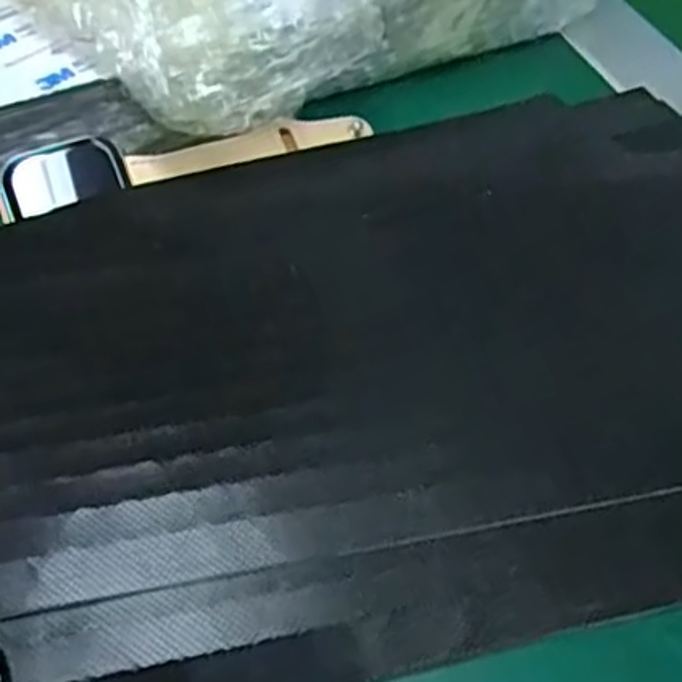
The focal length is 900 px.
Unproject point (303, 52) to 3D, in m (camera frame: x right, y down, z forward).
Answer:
(-0.012, -0.095, 0.290)

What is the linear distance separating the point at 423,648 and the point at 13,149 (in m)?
0.199

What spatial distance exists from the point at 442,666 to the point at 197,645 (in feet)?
0.185

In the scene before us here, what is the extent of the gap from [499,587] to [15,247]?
17.9cm

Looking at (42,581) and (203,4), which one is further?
(203,4)

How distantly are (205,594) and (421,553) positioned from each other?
5.2 centimetres

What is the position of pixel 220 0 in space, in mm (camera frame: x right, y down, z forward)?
(-43, -120, 306)

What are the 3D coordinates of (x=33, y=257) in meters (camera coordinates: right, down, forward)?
(-0.100, -0.027, 0.290)

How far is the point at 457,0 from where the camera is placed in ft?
1.084

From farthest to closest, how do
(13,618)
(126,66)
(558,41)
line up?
(558,41) → (126,66) → (13,618)

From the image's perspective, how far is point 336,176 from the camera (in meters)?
0.315

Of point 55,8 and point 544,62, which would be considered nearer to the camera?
point 55,8

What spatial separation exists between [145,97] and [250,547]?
14.3 cm

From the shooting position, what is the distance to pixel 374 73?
33.9cm

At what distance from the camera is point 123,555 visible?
0.720ft

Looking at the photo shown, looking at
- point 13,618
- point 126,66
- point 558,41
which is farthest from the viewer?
point 558,41

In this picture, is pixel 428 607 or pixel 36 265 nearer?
pixel 428 607

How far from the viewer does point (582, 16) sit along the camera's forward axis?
37.5 centimetres

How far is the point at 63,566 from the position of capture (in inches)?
8.53

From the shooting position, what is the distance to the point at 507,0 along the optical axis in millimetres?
341

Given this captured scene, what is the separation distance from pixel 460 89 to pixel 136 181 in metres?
0.150

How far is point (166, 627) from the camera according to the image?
21.4cm

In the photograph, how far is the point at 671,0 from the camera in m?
0.781
